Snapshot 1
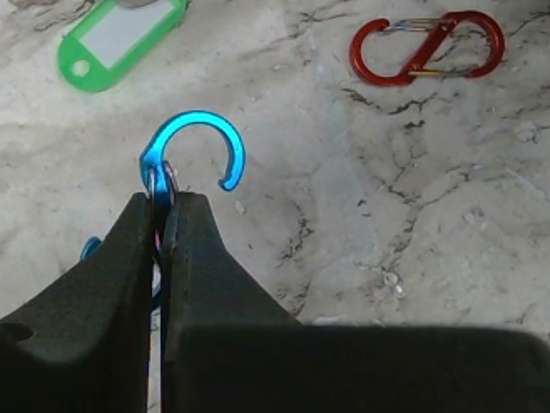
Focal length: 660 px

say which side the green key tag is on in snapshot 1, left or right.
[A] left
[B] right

A

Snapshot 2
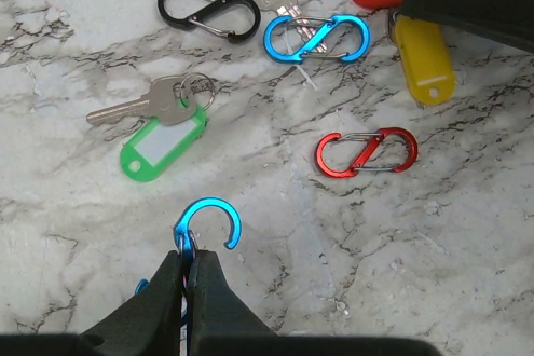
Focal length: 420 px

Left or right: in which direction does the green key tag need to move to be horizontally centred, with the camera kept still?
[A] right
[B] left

A

